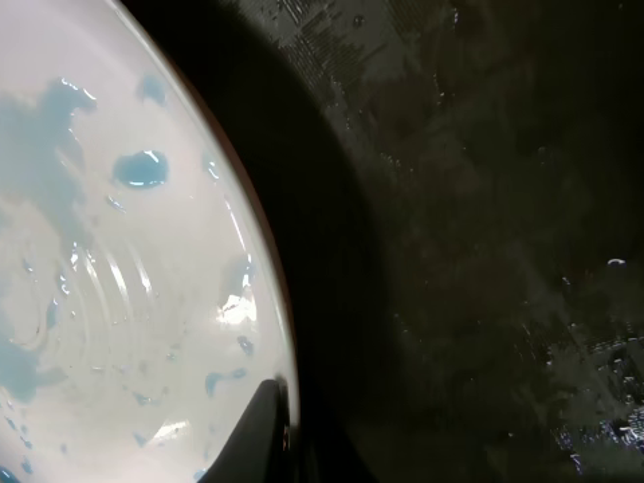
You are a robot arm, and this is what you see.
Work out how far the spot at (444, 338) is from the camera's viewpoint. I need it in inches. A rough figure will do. The spot at (444, 338) lies at roughly 3 inches from the camera.
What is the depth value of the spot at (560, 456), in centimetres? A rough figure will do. The camera sees the spot at (560, 456) at a depth of 9 centimetres.
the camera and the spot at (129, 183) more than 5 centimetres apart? yep
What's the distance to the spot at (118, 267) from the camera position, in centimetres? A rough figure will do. The camera is separated from the spot at (118, 267) by 10 centimetres.
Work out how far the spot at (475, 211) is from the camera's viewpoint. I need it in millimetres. The spot at (475, 211) appears at a camera distance of 78 millimetres.
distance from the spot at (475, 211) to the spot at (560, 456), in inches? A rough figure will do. The vector from the spot at (475, 211) to the spot at (560, 456) has a length of 2 inches.
